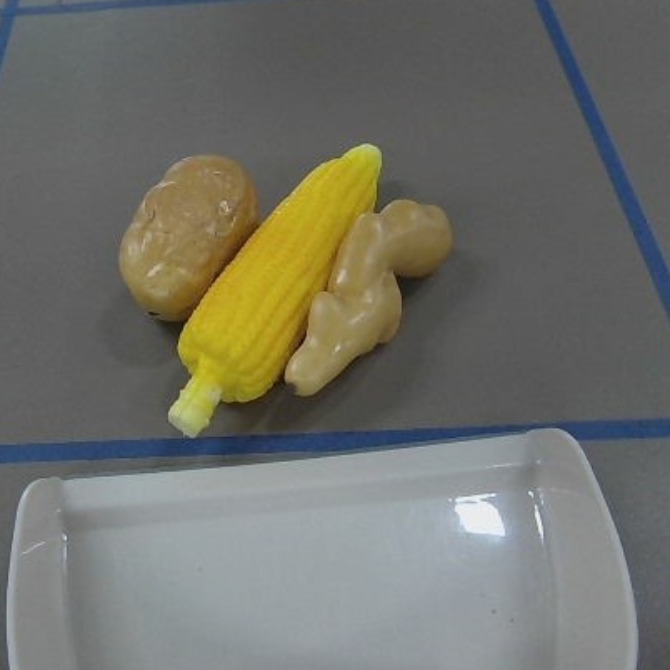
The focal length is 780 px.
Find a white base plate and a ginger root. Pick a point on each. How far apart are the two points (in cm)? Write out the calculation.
White base plate: at (390, 620), depth: about 31.3 cm
Ginger root: at (405, 240), depth: about 38.1 cm
Gap in the image plane: about 16.8 cm
Depth gap = 38.1 - 31.3 = 6.8 cm
Straight-line distance = sqrt(gap in the image plane^2 + depth gap^2) = sqrt(16.8^2 + 6.8^2) = 18.1 cm
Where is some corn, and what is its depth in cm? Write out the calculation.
Position in the image: (239, 340)
Edges: (233, 262), (308, 307)
Size in the image = sqrt((308 - 233)^2 + (307 - 262)^2) = 87 px
Real size: about 4.2 cm
Distance from the camera = focal length * real size / size in the image = 780 * 4.2 / 87 = 37.7 cm
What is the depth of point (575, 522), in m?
0.315
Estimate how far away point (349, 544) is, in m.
0.333
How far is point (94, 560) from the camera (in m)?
0.334
